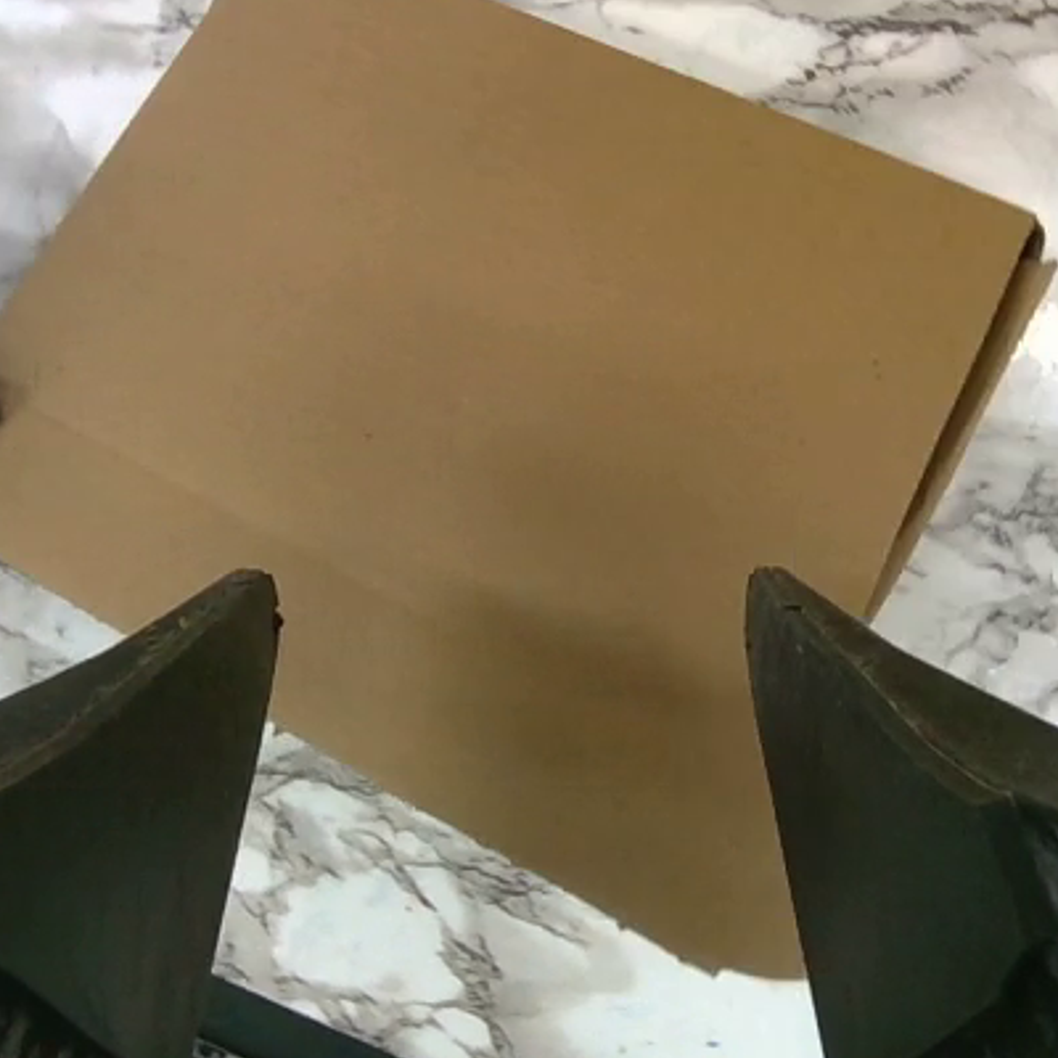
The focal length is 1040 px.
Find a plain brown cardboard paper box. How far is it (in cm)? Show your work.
Pixel: (440, 313)
Edges: (40, 258), (880, 594)
Size in pixels = sqrt((880 - 40)**2 + (594 - 258)**2) = 905 px
Physical size ~ 18.8 cm
Distance from the camera = focal length * physical size / size in pixels = 1040 * 18.8 / 905 = 21.6 cm
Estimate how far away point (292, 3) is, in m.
0.242
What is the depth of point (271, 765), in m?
0.302
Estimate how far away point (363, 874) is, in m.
0.297
